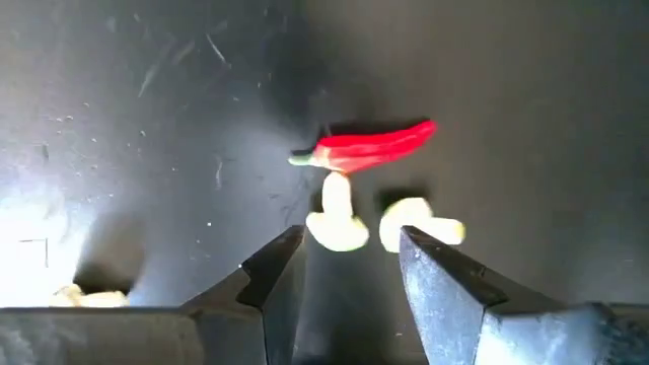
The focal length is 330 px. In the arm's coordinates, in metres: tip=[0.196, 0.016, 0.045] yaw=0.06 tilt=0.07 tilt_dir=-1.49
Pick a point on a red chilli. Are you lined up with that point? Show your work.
Red chilli: at (370, 150)
Where the gripper would land: (350, 197)
Gap right in the image ~ 0.007 m
Gap up in the image ~ 0.021 m
Image right, in the arm's axes = (cos(yaw), sin(yaw)) = (cos(0.06), sin(0.06)) = (0.998, 0.060)
Image up, in the arm's axes = (-sin(yaw), cos(yaw)) = (-0.060, 0.998)
Move = gap right * image right + gap up * image up = 0.007 * (0.998, 0.060) + 0.021 * (-0.060, 0.998) = (0.006, 0.021) m
Target = tip + move = (0.196, 0.016) + (0.006, 0.021) = (0.202, 0.037) m
Length of the move = sqrt(0.006**2 + 0.021**2) = 0.022 m
Lined up (within 0.02 m)? 0.022 >= 0.02, so no
